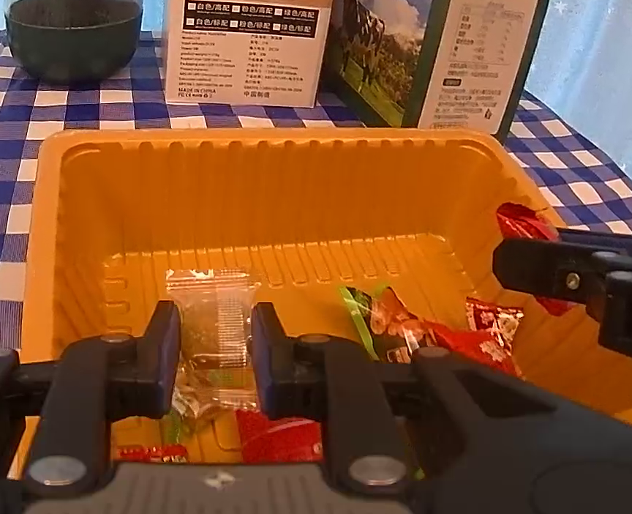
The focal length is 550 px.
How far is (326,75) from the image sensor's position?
516mm

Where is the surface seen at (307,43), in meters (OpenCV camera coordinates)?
(-0.004, -0.177, 0.433)

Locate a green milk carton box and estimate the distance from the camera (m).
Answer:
(445, 12), 0.365 m

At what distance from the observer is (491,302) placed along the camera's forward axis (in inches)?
12.65

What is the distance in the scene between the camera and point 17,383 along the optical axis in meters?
0.084

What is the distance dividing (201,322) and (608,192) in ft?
1.487

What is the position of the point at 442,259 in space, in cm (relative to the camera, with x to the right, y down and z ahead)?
(8.2, 0.3, 34.8)

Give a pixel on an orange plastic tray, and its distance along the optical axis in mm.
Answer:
(160, 187), 276 mm

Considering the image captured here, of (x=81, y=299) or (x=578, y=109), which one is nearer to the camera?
(x=81, y=299)

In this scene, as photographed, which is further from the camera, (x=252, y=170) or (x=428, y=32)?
(x=428, y=32)

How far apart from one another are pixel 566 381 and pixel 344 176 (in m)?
0.172

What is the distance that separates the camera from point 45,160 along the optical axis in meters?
0.233

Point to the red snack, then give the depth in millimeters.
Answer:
(522, 224), 196 millimeters

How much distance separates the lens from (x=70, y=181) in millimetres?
244

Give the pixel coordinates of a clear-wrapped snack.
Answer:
[211, 304]

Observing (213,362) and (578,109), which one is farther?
(578,109)

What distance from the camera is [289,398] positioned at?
9.8 centimetres

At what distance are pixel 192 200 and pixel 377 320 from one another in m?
0.116

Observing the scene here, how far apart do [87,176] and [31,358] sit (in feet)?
0.397

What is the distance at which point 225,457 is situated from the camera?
221mm

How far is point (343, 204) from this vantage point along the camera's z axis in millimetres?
324
